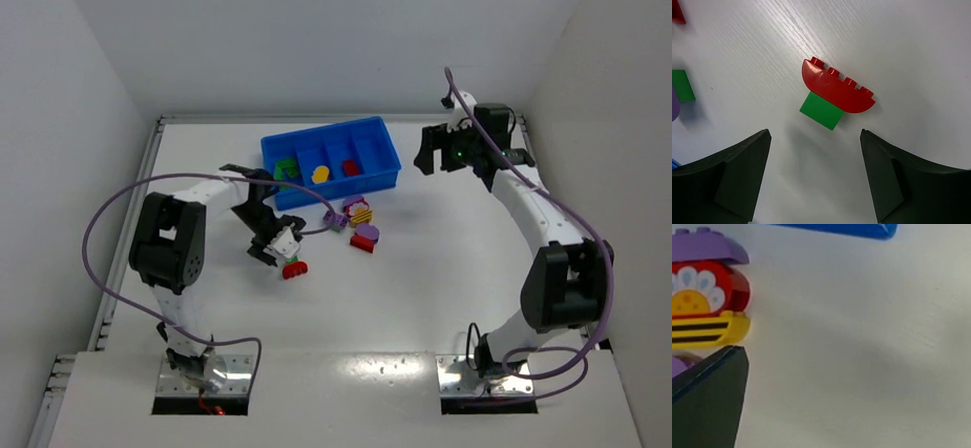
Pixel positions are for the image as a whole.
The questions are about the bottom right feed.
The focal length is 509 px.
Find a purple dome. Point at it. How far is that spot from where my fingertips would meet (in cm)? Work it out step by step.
Where the fingertips would meet: pixel (878, 359), depth: about 14.9 cm
Purple dome: pixel (695, 245), depth: about 34.4 cm
Forward = object depth - fingertip depth = 34.4 - 14.9 = 19.5 cm
Right of the fingertips: about -12.8 cm
Down from the fingertips: about -4.9 cm
Distance = sqrt(forward^2 + right^2 + down^2) = sqrt(19.5^2 + (-12.8)^2 + (-4.9)^2) = 23.8 cm
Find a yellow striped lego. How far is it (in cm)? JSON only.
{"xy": [695, 329], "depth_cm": 33.7}
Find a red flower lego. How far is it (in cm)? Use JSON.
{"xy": [695, 290], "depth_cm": 34.0}
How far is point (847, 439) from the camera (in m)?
0.345
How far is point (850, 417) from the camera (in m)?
0.347
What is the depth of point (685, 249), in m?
0.345
